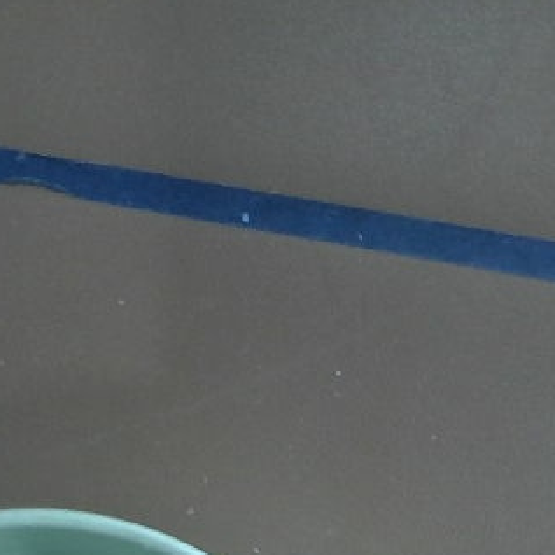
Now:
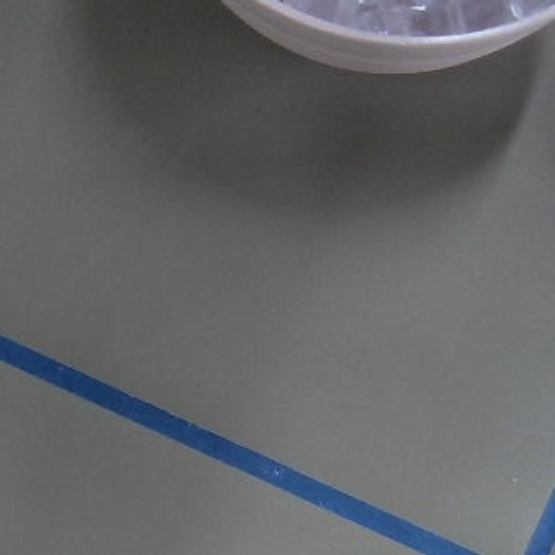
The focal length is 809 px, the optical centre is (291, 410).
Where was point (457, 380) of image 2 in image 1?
out of view
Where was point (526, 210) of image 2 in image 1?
out of view
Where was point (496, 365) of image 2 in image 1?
out of view
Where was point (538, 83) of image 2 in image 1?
out of view
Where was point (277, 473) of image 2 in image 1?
out of view
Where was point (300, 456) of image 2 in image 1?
out of view
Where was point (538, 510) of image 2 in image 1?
out of view
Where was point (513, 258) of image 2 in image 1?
out of view
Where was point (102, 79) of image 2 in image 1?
out of view
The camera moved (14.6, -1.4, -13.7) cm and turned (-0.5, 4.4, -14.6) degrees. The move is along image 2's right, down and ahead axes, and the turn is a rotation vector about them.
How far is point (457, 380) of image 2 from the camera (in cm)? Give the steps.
Same point in image 1: out of view, so can't triangulate
Depth ~ 35.5 cm
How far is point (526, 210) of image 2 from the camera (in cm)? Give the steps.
Same point in image 1: out of view, so can't triangulate
Depth ~ 35.8 cm
